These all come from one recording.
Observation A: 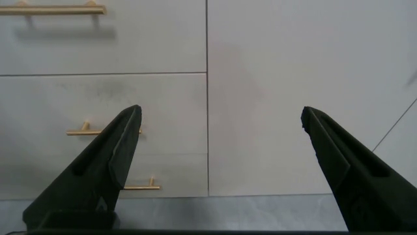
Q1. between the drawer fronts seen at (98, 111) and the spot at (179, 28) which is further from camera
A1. The drawer fronts seen at (98, 111).

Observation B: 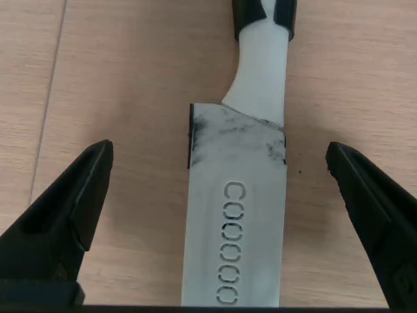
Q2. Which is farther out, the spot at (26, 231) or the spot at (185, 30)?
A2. The spot at (185, 30).

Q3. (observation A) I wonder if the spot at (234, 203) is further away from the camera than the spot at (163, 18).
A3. Yes.

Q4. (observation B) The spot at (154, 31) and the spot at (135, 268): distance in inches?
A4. 5.2 inches.

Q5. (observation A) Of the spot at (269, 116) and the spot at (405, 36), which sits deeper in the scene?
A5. The spot at (269, 116).

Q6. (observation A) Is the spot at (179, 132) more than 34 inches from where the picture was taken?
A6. No.

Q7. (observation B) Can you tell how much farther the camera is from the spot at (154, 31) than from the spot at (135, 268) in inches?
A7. 0.9 inches.

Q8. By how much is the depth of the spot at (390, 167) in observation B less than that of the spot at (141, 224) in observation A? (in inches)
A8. 21.0 inches.

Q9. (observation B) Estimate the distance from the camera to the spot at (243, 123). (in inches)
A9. 5.1 inches.

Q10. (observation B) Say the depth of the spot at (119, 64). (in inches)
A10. 6.3 inches.

